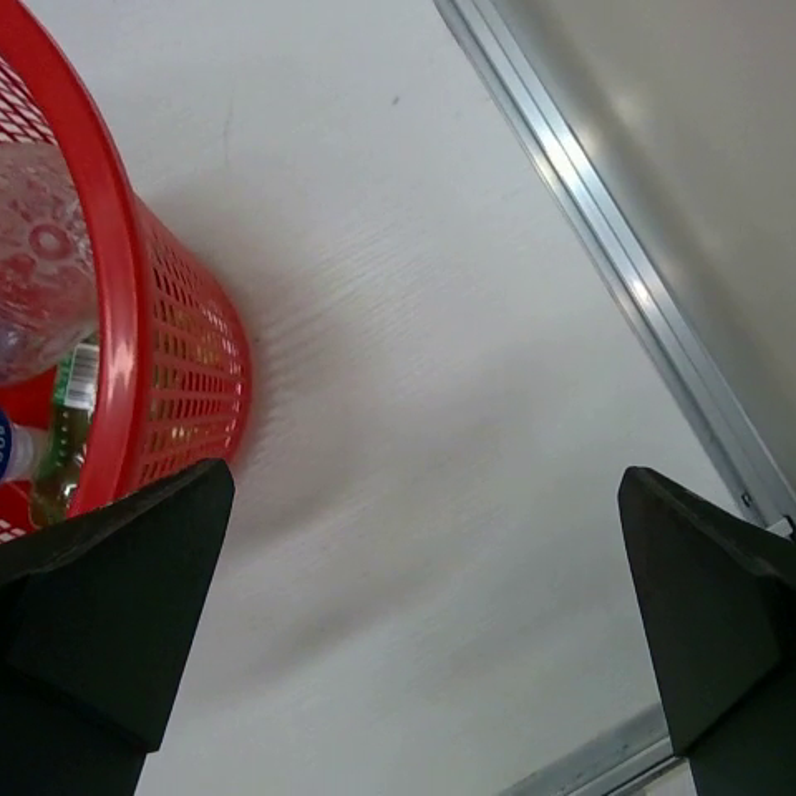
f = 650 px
1. Say how far the tool tip is from the green bottle. Use cm.
~27.7 centimeters
